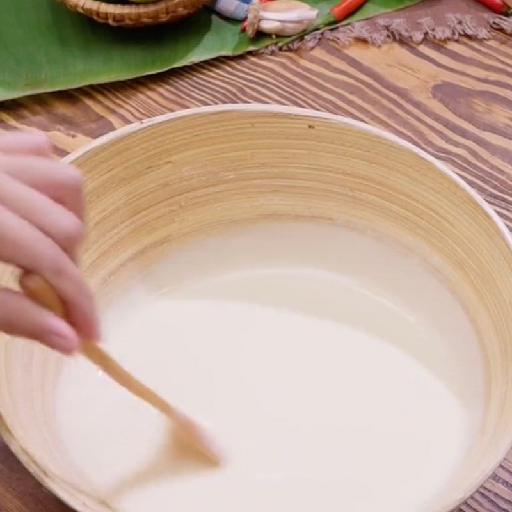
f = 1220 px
Is the wooden spoon at (121, 374) at a shallower depth than the point at (122, 169)?
[a] No [b] Yes
Answer: [b]
From this vantage point, how far off is the point at (362, 297)?
[a] 0.48 metres [b] 2.09 metres [c] 1.28 metres [d] 0.78 metres
Answer: [d]
How far off is the point at (326, 283) from whoever took this picture?
[a] 0.79 metres [b] 0.48 metres
Answer: [a]
How far back from the lens is the point at (255, 418)?
[a] 1.23 metres [b] 0.70 metres [c] 0.23 metres [d] 0.41 metres
Answer: [b]
Estimate the distance that separates the wooden spoon at (121, 374) and the point at (122, 169).
[a] 0.16 metres [b] 0.37 metres [c] 0.10 metres [d] 0.24 metres
Answer: [a]
Estimate the distance that separates the point at (362, 297) and the point at (326, 283). No need to be exact.
Answer: 0.03 metres.
